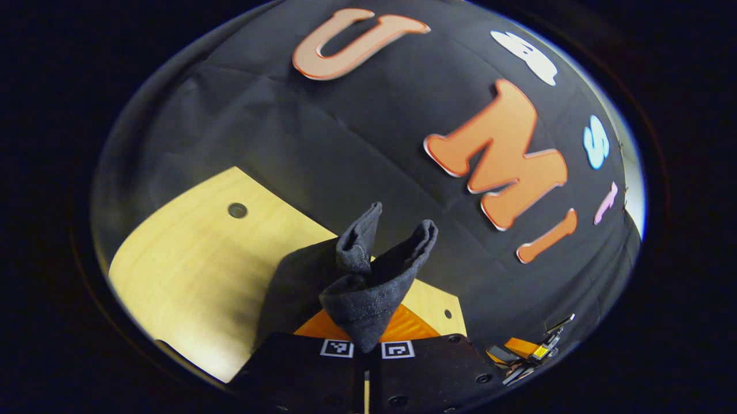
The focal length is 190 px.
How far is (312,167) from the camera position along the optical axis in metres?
0.496

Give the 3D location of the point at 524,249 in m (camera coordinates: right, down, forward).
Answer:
(0.593, 0.168, 0.501)

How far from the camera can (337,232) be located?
60.7 centimetres

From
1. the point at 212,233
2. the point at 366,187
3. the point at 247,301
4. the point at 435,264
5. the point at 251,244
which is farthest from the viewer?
the point at 435,264

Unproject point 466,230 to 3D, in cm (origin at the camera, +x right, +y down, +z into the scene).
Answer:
(30.4, 7.0, 51.5)

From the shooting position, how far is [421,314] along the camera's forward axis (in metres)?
0.553

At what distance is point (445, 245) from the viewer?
0.561 metres

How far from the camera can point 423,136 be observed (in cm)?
38.0

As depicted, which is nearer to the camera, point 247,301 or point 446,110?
point 247,301

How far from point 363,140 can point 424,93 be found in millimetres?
197

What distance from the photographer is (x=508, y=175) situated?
369 mm

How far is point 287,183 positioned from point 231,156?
27.9 centimetres

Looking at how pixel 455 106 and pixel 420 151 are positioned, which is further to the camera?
pixel 420 151

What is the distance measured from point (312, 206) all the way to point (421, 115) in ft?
1.419

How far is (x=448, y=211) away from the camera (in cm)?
48.8

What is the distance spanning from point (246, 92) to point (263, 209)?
457 millimetres

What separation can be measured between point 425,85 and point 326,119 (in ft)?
0.850

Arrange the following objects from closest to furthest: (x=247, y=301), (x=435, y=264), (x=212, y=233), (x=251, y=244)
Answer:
(x=247, y=301) → (x=212, y=233) → (x=251, y=244) → (x=435, y=264)

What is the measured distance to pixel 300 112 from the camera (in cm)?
40.8

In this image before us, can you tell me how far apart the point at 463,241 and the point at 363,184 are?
0.382 m

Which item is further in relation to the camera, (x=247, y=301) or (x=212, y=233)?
(x=212, y=233)

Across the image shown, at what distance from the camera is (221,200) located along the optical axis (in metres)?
0.399

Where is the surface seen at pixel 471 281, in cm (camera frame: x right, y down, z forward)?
(44.2, 34.5, 64.5)
